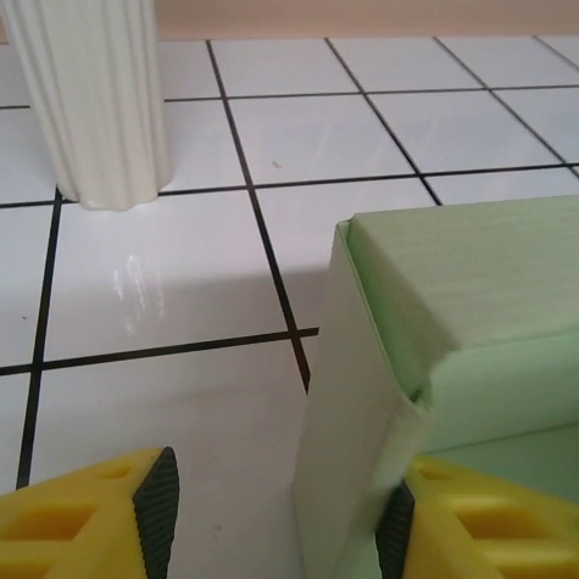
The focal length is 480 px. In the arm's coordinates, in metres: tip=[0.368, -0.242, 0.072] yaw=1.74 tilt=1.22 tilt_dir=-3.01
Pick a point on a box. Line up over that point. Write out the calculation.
Box: pixel (466, 318)
Going straight down, the gripper lands at: (253, 562)
Error right in the picture: about 0.022 m
Error up in the picture: about 0.003 m
Picture right, in the arm's axes = (cos(yaw), sin(yaw)) = (cos(1.74), sin(1.74)) = (-0.168, 0.986)
Picture up, in the arm's axes = (-sin(yaw), cos(yaw)) = (-0.986, -0.168)
Move = error right * picture right + error up * picture up = 0.022 * (-0.168, 0.986) + 0.003 * (-0.986, -0.168) = (-0.007, 0.021) m
Target = tip + move = (0.368, -0.242) + (-0.007, 0.021) = (0.361, -0.221) m
Length of the move = sqrt((-0.007)^2 + 0.021^2) = 0.022 m
Already lined up (within 0.02 m)? 0.022 >= 0.02, so no
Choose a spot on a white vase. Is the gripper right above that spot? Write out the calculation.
White vase: pixel (93, 99)
Going straight down, the gripper lands at: (253, 562)
Error right in the picture: about -0.073 m
Error up in the picture: about 0.154 m
Picture right, in the arm's axes = (cos(yaw), sin(yaw)) = (cos(1.74), sin(1.74)) = (-0.168, 0.986)
Picture up, in the arm's axes = (-sin(yaw), cos(yaw)) = (-0.986, -0.168)
Move = error right * picture right + error up * picture up = -0.073 * (-0.168, 0.986) + 0.154 * (-0.986, -0.168) = (-0.140, -0.098) m
Target = tip + move = (0.368, -0.242) + (-0.140, -0.098) = (0.228, -0.340) m
Length of the move = sqrt((-0.140)^2 + (-0.098)^2) = 0.171 m
Lined up (within 0.02 m)? 0.171 >= 0.02, so no
